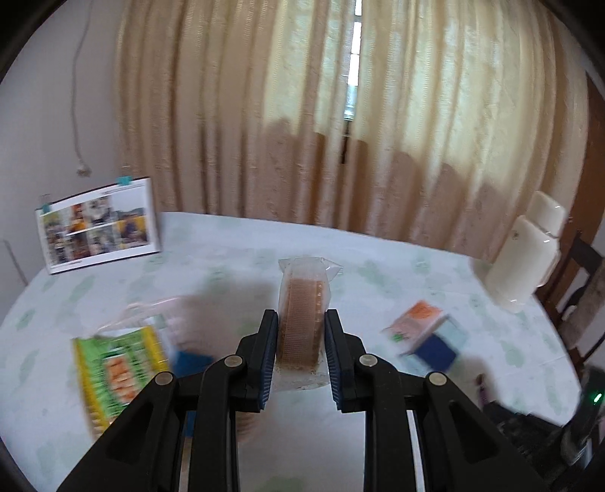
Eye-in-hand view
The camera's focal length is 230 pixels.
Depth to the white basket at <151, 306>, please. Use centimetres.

About 28.3 centimetres.

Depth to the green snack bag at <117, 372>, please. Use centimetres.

About 13.8 centimetres.

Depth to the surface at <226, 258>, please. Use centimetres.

About 39.3 centimetres.

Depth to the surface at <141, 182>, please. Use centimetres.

About 32.9 centimetres.

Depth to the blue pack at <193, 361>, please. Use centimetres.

About 19.3 centimetres.

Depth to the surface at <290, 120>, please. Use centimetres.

About 75.2 centimetres.

